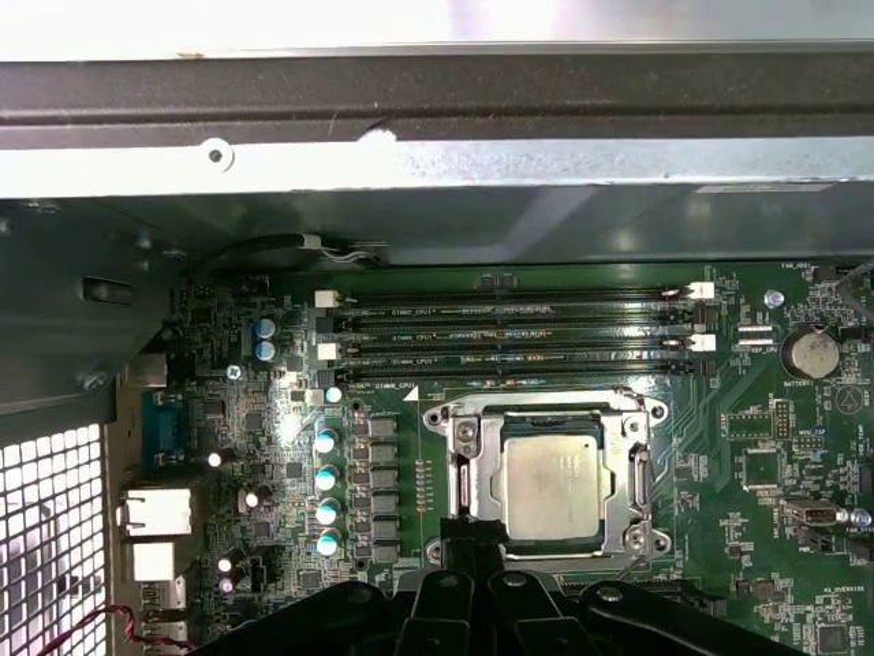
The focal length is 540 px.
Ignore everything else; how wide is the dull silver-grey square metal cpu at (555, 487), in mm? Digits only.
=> 40
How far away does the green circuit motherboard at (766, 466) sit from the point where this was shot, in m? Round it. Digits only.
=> 0.23
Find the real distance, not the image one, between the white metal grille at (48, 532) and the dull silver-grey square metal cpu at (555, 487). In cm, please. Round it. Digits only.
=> 17
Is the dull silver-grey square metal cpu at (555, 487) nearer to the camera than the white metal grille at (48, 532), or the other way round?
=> white metal grille
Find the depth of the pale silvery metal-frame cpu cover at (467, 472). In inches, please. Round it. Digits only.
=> 9
